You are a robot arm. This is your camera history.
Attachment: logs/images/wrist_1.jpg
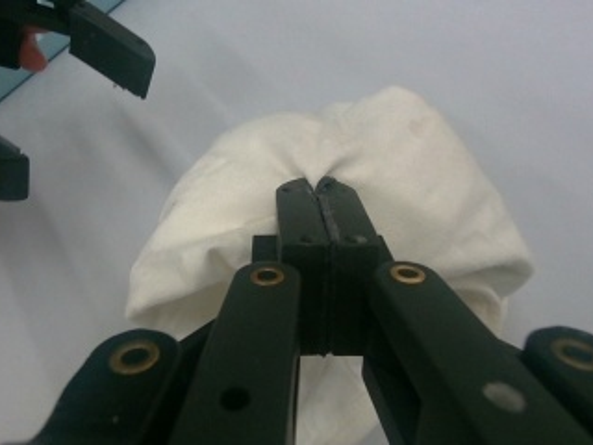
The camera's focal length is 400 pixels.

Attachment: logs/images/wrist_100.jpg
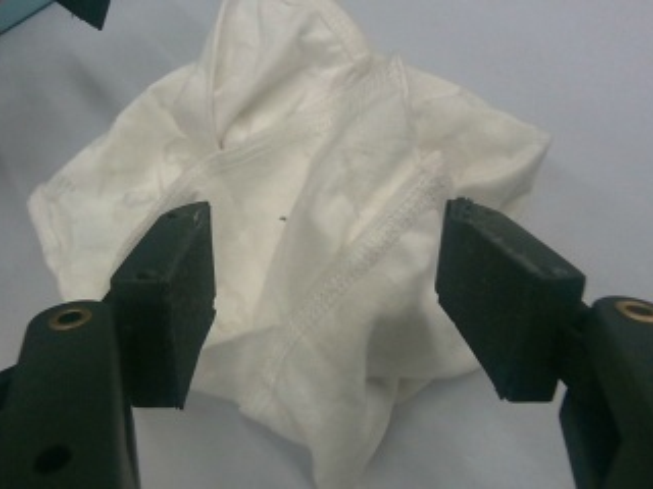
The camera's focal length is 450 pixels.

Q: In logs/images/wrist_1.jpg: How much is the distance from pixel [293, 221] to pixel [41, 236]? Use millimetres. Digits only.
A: 219
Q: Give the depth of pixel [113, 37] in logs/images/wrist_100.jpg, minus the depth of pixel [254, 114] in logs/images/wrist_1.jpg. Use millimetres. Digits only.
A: 55
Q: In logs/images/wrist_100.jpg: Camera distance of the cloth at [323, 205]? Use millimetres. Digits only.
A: 129
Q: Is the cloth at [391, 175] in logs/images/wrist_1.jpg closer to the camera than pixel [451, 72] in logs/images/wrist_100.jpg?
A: yes
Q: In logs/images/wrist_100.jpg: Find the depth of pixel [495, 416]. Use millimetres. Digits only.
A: 162
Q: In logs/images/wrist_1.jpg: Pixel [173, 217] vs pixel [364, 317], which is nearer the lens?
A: pixel [364, 317]
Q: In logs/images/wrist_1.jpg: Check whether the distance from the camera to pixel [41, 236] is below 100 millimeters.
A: no
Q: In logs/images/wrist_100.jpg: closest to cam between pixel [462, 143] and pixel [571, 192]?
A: pixel [462, 143]
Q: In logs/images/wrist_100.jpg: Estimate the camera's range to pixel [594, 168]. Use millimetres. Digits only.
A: 202
